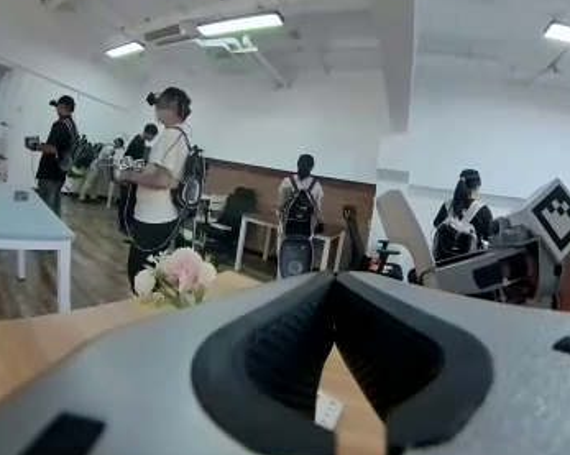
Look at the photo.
I need to know which is nearer the camera, the point at (x=298, y=237) or the point at (x=214, y=48). Answer in a sentence.
The point at (x=298, y=237) is nearer.
I need to know which is nearer the camera, the point at (x=138, y=64) or the point at (x=418, y=160). Answer in a sentence.
The point at (x=418, y=160) is nearer.
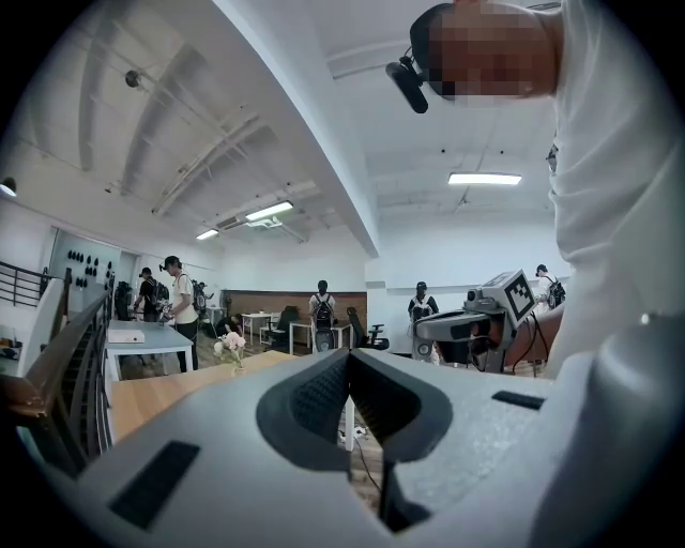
I need to know which is nearer the camera, the point at (x=326, y=228) or the point at (x=431, y=238). Answer in a sentence.
The point at (x=431, y=238) is nearer.
I need to know which is nearer the camera, the point at (x=448, y=269) or the point at (x=256, y=176). Answer in a sentence.
The point at (x=256, y=176) is nearer.
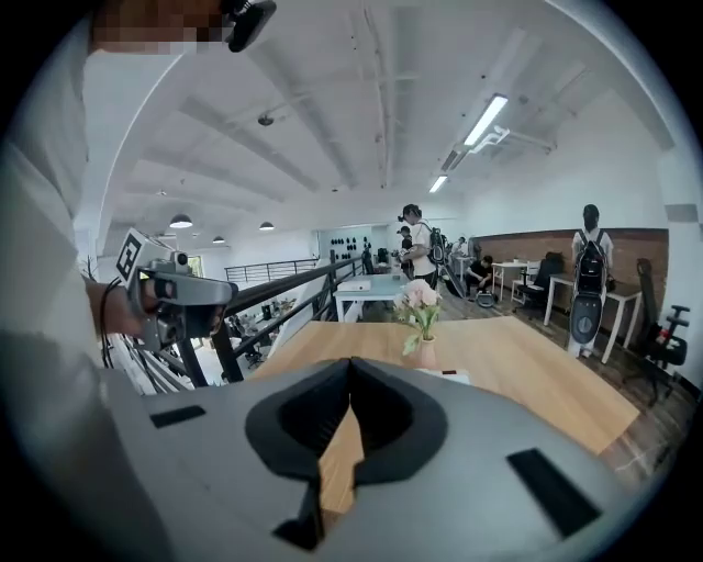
I need to know which is nearer the camera, the point at (x=420, y=183) or the point at (x=499, y=225). Answer in a sentence.
The point at (x=499, y=225) is nearer.
I need to know which is nearer the camera, the point at (x=461, y=209) or the point at (x=333, y=327). Answer in a sentence.
The point at (x=333, y=327) is nearer.
